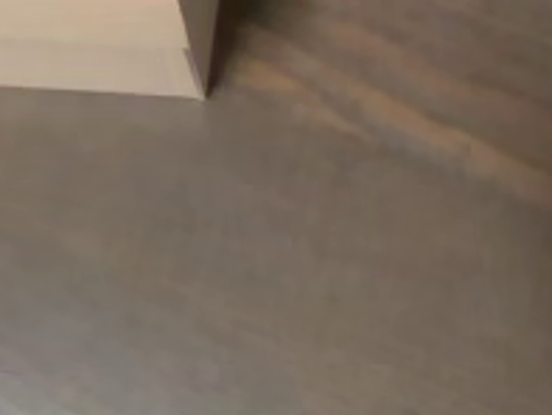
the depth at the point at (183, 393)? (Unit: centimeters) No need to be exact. 38 centimeters
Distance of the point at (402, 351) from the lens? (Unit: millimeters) 383 millimeters
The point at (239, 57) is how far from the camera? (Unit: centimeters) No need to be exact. 43 centimeters
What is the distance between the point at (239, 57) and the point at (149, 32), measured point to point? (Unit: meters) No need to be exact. 0.08 meters
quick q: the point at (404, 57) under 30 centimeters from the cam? Nope
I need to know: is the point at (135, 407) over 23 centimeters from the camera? Yep
